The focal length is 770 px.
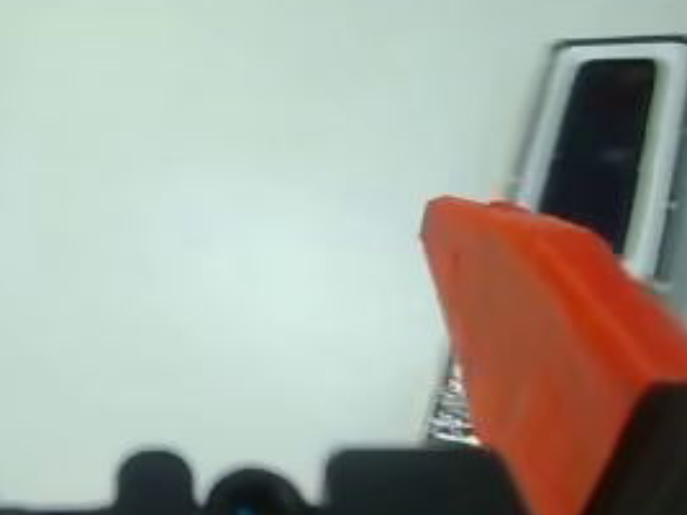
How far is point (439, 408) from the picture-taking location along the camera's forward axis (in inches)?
10.57

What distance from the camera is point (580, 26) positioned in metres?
0.359

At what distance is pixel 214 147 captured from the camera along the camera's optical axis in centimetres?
38.1

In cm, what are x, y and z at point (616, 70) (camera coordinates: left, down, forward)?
(-9.5, -6.7, 31.3)

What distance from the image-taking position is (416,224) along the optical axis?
321mm

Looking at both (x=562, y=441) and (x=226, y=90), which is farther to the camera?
(x=226, y=90)

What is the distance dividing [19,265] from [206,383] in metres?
0.136

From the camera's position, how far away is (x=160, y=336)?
319 mm

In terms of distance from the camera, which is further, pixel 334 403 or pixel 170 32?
pixel 170 32

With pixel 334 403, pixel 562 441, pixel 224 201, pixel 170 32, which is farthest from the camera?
pixel 170 32

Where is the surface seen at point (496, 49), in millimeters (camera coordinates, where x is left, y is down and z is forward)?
(-64, -90, 366)

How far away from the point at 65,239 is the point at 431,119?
182 millimetres

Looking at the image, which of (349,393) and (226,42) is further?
(226,42)

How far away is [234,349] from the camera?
1.005ft

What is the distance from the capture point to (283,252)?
32.9 centimetres

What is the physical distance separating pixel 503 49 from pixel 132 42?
216 mm

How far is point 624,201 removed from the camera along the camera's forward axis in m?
0.282

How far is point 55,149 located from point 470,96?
0.727 ft

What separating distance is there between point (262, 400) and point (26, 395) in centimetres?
11.1

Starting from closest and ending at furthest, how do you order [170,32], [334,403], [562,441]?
[562,441]
[334,403]
[170,32]

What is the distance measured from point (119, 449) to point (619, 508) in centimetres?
23.8

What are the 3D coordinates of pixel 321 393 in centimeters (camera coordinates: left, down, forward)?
(0.8, 4.9, 28.5)

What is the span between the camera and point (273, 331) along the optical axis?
307 mm
